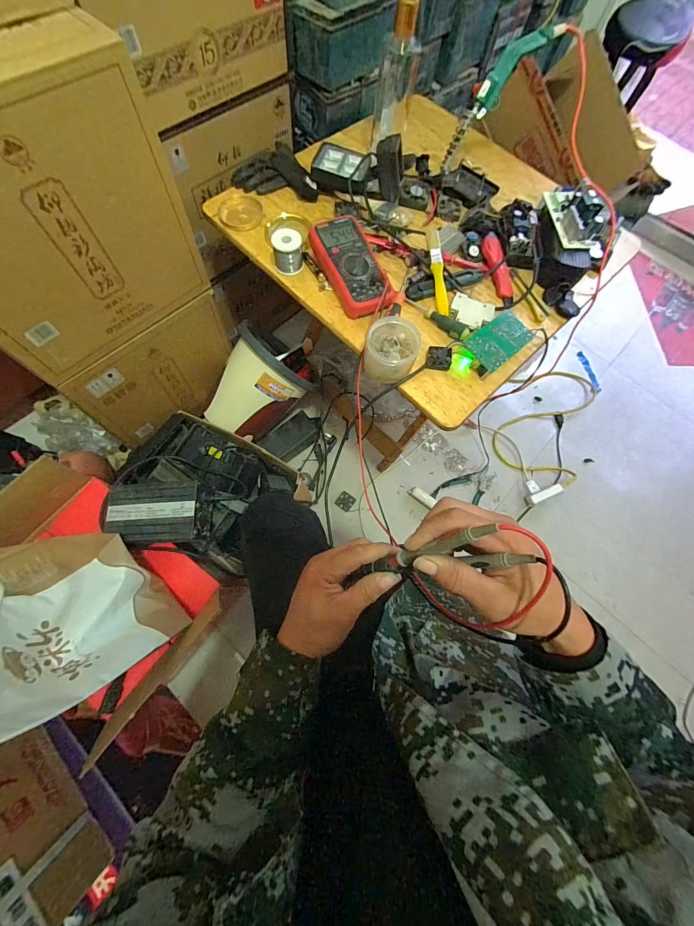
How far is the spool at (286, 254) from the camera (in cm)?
60.8
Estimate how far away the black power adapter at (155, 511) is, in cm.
66.9
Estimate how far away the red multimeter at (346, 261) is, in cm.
60.4
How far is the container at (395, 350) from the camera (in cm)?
54.9
